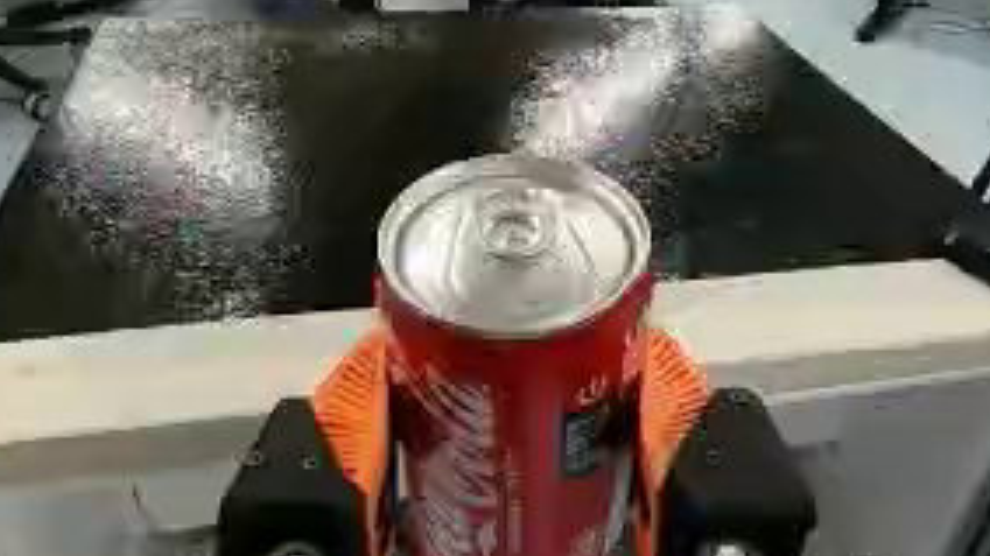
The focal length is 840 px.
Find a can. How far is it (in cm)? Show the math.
Position in the image: (508, 278)
Edges: (393, 381), (634, 381)
Size in the image = 634 - 393 = 241 px
Real size ≈ 4.9 cm
Distance from the camera = focal length * real size / size in the image = 840 * 4.9 / 241 = 17.1 cm
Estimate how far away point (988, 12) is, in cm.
319.5
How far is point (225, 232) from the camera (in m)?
0.357
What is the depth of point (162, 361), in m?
0.287
